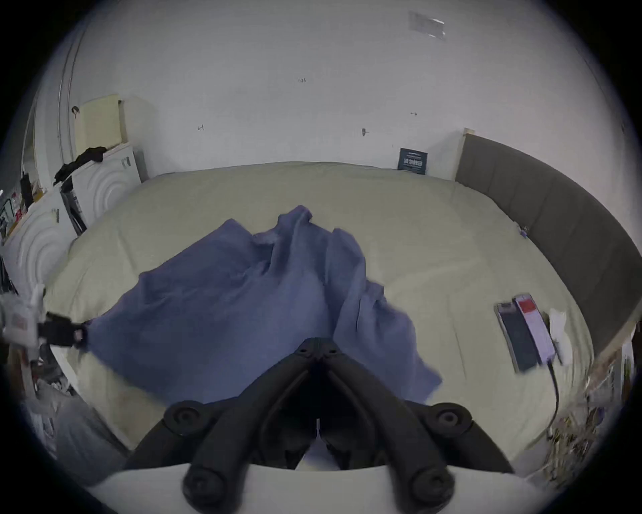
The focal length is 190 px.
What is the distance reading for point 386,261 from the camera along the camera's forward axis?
0.337 meters

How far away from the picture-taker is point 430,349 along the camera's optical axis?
213 millimetres

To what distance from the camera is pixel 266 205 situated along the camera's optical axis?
49.5 centimetres

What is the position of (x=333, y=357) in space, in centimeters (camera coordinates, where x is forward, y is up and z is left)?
(8.4, -4.8, -0.6)

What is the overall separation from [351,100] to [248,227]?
2.891 ft

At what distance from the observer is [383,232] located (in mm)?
408

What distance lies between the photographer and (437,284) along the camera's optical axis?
29.7cm

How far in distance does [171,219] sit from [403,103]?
3.840ft

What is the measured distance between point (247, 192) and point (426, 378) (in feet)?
2.131

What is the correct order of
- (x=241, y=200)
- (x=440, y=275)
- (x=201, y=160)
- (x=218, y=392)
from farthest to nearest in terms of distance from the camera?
1. (x=201, y=160)
2. (x=241, y=200)
3. (x=440, y=275)
4. (x=218, y=392)

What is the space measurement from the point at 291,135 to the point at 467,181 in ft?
3.209

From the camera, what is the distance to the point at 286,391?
6.2 cm

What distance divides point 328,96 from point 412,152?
550 millimetres

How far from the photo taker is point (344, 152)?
37.04 inches

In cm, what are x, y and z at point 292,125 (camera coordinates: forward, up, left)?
(85.9, 70.9, 15.2)

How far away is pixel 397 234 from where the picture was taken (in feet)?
1.320

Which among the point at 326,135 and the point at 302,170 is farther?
the point at 326,135

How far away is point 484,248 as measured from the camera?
0.366 meters

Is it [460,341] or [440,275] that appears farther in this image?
[440,275]

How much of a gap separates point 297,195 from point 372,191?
0.248 meters

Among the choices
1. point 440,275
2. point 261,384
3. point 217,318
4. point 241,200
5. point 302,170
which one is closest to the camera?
point 261,384

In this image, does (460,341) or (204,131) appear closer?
(460,341)

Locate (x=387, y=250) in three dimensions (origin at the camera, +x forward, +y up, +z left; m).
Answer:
(0.362, 0.014, -0.132)
